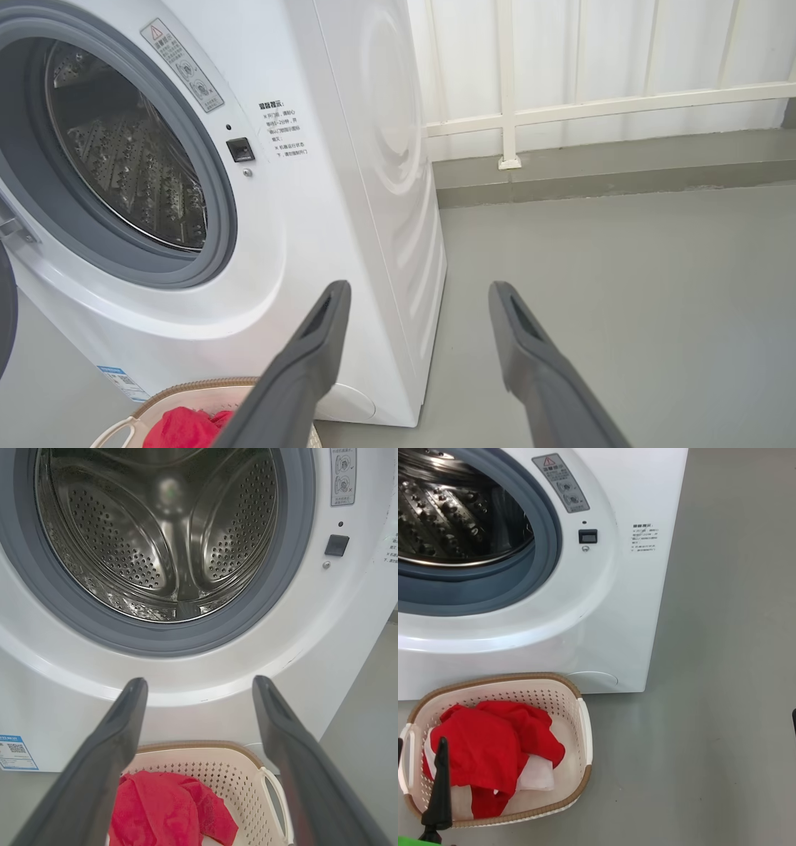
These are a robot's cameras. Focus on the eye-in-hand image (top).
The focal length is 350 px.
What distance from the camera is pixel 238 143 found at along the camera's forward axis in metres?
0.334

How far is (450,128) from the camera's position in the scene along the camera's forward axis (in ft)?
3.535

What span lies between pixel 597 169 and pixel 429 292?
2.240 feet

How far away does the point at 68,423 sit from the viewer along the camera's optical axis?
2.238 feet

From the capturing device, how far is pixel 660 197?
35.88 inches

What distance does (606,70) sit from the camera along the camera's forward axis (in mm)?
986

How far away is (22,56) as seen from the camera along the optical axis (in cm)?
36.5

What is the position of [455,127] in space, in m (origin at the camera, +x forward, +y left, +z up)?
(1.073, -0.174, 0.295)

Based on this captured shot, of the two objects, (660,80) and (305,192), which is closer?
(305,192)

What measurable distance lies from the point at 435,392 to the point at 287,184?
439mm

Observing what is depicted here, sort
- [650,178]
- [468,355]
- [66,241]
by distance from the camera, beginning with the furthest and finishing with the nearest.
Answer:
1. [650,178]
2. [468,355]
3. [66,241]

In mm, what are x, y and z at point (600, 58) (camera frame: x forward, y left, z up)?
(976, -574, 468)

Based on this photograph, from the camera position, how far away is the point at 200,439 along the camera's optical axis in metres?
0.435

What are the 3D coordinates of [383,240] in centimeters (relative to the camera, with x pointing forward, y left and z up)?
(41.7, 1.8, -1.9)

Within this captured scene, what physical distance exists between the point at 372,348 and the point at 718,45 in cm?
120.8

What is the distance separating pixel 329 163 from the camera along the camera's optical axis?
1.009 ft

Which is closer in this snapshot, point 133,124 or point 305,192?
point 305,192

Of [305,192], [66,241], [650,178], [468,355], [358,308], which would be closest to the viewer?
[305,192]

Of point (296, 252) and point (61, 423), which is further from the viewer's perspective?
point (61, 423)

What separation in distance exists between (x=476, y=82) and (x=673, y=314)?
30.96 inches

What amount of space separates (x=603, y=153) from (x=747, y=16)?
480 millimetres

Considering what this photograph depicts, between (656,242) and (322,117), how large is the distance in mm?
821

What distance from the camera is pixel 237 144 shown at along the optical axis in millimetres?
336
